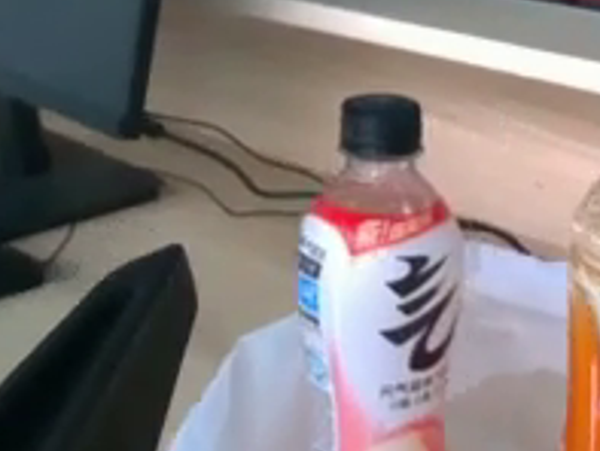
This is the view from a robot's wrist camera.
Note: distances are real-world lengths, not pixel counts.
The vector from pixel (251, 339) to pixel (497, 269) has a length of 14 centimeters.
Pixel (476, 406) lies at roughly 52 centimeters from the camera.
The depth of pixel (318, 330) is 38 centimeters.
The Euclidean distance from pixel (476, 150) to pixel (476, 406) measures 31 centimeters.
The distance from the camera to pixel (196, 35) comes out to 98 centimeters.
The distance between the lens and pixel (476, 150) is 79 centimeters.
